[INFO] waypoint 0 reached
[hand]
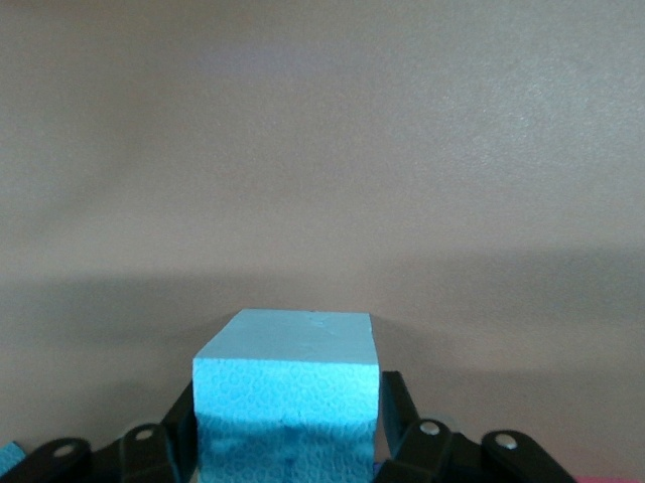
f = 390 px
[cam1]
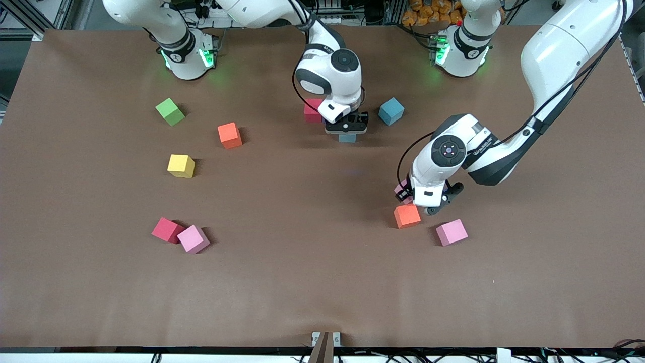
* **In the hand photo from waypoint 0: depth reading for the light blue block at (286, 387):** 12 centimetres
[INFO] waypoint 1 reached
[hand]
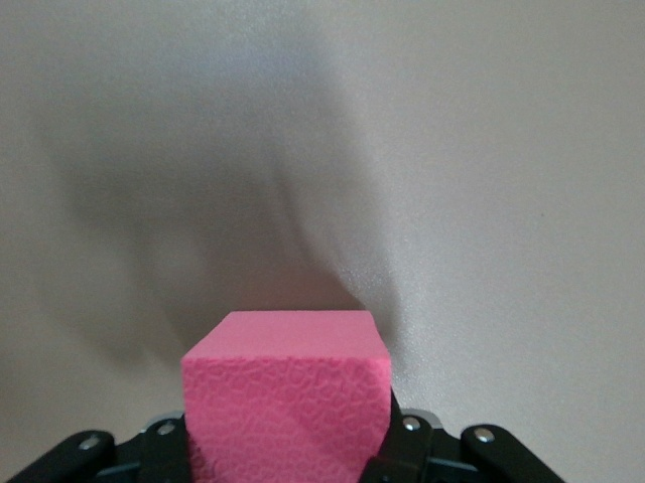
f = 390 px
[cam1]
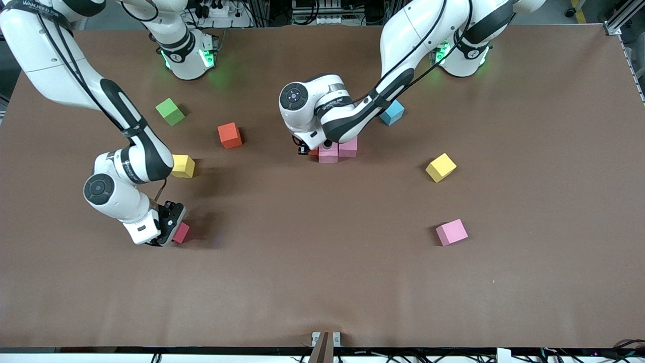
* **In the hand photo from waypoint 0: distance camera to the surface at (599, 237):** 17 centimetres
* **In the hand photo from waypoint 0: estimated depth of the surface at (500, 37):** 16 centimetres
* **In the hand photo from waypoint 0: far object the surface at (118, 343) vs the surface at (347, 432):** The surface at (118, 343)
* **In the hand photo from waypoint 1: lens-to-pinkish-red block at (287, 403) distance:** 11 centimetres
